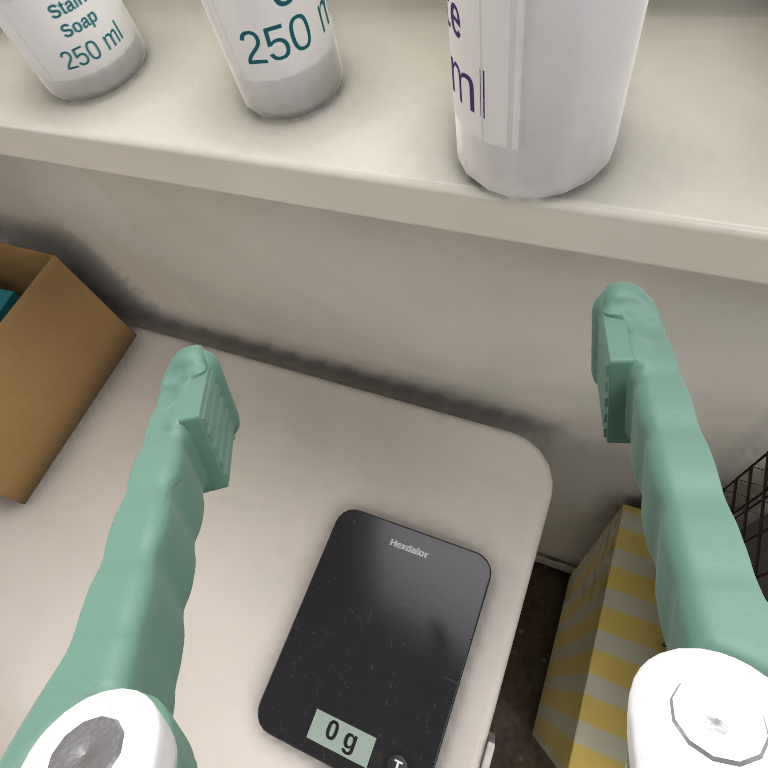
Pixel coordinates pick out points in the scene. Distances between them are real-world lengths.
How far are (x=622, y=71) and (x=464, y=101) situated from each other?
0.059 meters

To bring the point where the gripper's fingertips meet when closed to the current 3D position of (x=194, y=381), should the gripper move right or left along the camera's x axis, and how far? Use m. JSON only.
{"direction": "left", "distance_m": 0.062}

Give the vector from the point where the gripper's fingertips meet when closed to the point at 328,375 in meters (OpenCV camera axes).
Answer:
(-0.082, -0.004, 0.579)

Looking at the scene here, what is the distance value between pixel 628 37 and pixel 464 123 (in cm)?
6.6

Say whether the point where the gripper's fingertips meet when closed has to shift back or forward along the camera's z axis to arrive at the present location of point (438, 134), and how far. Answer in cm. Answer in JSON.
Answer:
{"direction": "forward", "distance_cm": 10.1}

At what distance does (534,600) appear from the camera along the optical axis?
1209 mm

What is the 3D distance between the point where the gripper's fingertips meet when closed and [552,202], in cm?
12.2

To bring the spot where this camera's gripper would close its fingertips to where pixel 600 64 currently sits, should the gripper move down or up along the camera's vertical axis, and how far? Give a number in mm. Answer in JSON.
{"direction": "up", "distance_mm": 105}

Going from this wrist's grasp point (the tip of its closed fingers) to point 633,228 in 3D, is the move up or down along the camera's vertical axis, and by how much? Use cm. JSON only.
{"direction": "up", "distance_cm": 6.0}

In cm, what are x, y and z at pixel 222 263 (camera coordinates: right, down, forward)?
(-17.3, -12.9, 59.0)

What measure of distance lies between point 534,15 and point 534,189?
0.072 m

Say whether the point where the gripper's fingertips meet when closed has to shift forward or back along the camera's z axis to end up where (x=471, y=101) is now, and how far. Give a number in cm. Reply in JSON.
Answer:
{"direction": "forward", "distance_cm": 4.2}

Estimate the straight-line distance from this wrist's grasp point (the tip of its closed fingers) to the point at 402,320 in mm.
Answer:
380

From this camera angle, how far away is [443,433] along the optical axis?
24.94 inches

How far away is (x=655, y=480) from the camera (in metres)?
0.100

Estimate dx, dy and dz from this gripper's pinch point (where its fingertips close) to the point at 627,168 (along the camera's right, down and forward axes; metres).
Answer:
(0.102, -0.089, 0.069)

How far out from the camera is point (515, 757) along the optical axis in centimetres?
108.3

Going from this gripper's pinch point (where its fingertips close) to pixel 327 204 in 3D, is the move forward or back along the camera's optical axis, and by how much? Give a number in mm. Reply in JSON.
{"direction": "forward", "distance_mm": 126}

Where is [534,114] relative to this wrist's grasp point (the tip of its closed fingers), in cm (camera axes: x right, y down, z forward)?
(5.1, -9.4, 3.1)

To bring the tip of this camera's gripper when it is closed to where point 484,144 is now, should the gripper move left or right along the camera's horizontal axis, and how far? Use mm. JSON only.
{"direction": "right", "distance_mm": 36}
